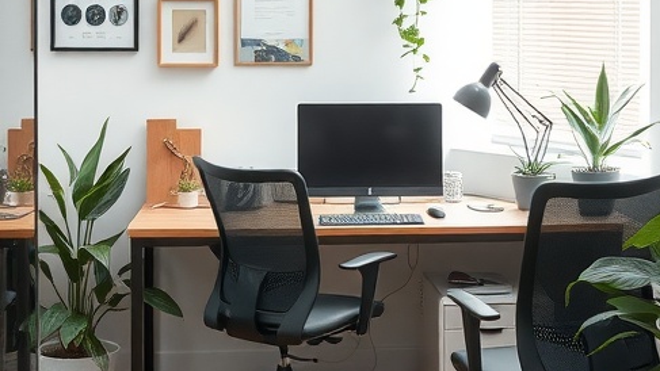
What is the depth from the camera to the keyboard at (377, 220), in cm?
420.7
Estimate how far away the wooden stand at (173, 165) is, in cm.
461.7
